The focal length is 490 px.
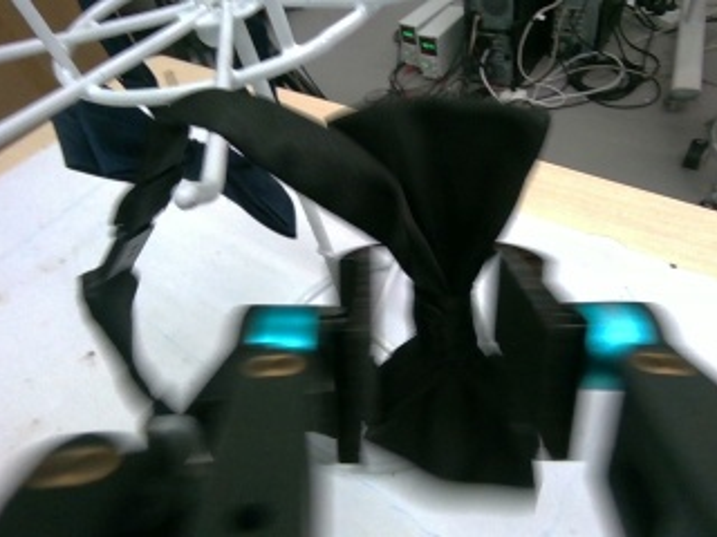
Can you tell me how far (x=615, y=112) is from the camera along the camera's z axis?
1357 mm

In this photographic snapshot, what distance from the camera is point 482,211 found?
119 millimetres

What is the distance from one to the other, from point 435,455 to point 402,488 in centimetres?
13.2

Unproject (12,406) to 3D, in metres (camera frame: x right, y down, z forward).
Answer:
(-0.226, 0.090, 0.330)

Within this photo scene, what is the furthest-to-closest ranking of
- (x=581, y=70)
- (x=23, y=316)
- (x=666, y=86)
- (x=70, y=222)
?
(x=581, y=70), (x=666, y=86), (x=70, y=222), (x=23, y=316)

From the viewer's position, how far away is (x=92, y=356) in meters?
0.34

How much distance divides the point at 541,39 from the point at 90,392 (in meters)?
1.59

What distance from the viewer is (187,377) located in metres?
0.31

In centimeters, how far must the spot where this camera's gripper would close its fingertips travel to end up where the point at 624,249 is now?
24.0

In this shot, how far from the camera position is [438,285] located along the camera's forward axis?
0.13 meters

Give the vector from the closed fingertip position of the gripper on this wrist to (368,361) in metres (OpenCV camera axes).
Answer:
(-0.013, 0.009, -0.031)

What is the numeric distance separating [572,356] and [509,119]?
59 mm

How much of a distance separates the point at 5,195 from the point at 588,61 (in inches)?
63.12

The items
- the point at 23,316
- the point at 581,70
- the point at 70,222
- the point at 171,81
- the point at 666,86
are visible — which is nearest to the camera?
the point at 23,316

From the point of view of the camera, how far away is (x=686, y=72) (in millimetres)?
1275

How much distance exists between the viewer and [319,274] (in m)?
0.34

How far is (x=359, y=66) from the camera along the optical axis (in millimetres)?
1723

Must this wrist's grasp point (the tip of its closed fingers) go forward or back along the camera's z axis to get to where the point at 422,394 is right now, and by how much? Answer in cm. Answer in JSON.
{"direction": "forward", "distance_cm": 2.0}

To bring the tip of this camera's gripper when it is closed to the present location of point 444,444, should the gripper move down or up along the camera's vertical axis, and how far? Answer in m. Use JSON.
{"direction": "down", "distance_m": 0.038}

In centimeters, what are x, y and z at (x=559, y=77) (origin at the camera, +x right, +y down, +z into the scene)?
(63.8, -60.9, 150.7)

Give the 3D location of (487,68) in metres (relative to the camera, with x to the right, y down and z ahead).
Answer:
(0.408, -0.635, 1.514)

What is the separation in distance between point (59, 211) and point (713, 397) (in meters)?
0.52

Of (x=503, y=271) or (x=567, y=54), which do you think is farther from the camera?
(x=567, y=54)

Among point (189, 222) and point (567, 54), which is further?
point (567, 54)

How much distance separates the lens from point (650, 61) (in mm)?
1464
